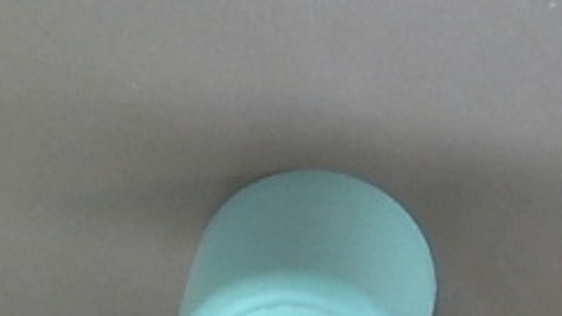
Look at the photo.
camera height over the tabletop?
273 millimeters

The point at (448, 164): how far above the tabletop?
0 millimeters

